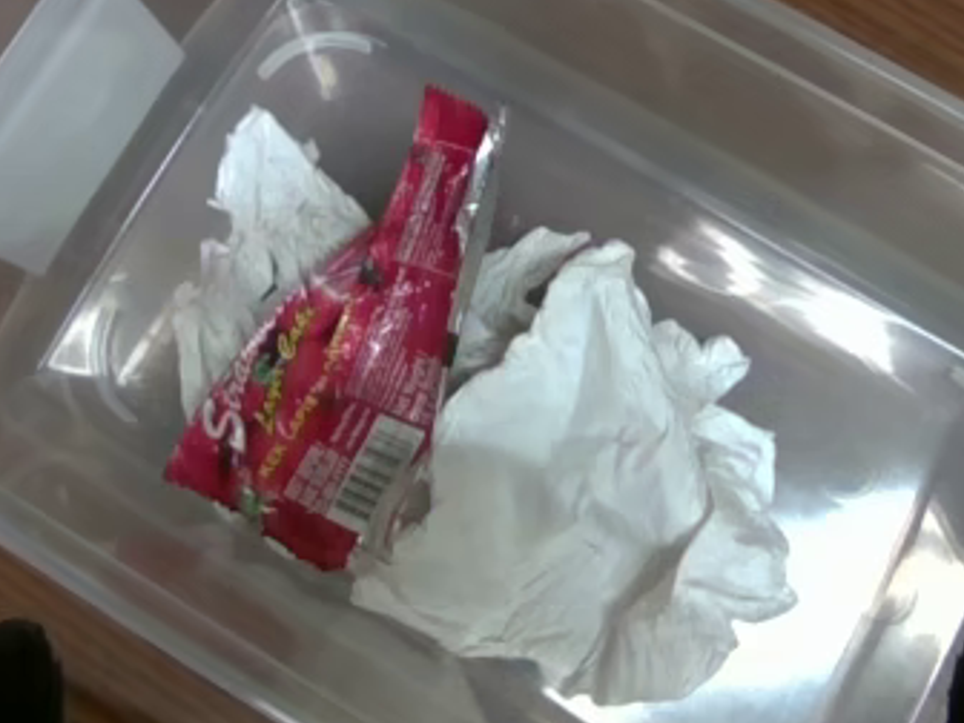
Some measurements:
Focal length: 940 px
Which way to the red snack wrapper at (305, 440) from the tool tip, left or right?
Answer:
The red snack wrapper at (305, 440)? left.
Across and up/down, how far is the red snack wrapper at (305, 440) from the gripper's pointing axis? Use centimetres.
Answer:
Move the gripper 5.7 centimetres to the left and 6.9 centimetres down.
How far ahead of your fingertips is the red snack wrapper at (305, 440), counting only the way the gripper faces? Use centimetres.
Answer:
About 15.4 centimetres along the axis.
